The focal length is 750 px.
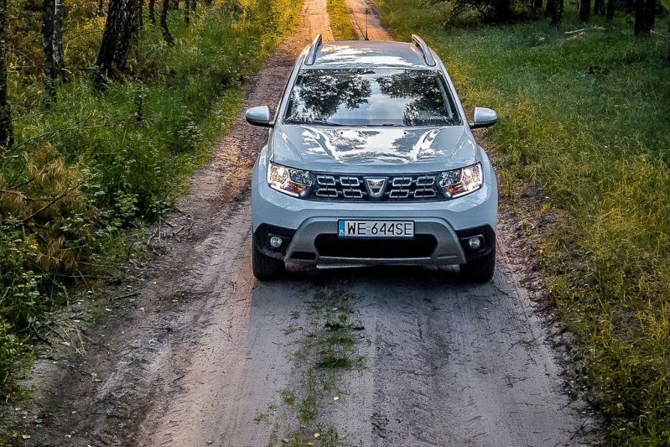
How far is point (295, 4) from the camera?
35943 millimetres

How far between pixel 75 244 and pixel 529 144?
6.37 m

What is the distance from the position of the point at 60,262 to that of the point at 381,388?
3036mm

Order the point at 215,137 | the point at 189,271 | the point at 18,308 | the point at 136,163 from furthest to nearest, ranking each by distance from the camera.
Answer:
the point at 215,137, the point at 136,163, the point at 189,271, the point at 18,308

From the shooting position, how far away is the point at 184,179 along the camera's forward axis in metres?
9.34

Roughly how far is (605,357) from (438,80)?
11.0 feet

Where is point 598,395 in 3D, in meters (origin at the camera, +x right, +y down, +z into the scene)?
(1.58, 1.04, 4.93)

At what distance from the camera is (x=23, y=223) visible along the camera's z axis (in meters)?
6.45

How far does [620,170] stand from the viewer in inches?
336

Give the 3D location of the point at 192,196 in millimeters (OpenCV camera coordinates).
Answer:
(-1713, -320, 8803)

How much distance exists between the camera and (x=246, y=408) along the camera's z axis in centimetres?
461

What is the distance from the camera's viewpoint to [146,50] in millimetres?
16609

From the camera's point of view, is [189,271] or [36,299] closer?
[36,299]

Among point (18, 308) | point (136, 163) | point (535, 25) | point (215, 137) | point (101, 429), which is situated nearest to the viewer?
point (101, 429)

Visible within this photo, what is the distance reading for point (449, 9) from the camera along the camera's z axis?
30.3m

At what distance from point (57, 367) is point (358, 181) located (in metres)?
2.68

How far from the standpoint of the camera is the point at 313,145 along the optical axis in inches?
251

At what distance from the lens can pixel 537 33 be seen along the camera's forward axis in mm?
21421

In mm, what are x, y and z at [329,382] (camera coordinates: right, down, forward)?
(-53, 1005, 4895)

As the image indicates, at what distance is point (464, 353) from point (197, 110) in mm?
8484

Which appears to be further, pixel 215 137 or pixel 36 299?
pixel 215 137

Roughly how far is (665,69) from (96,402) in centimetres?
1252

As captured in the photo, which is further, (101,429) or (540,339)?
(540,339)
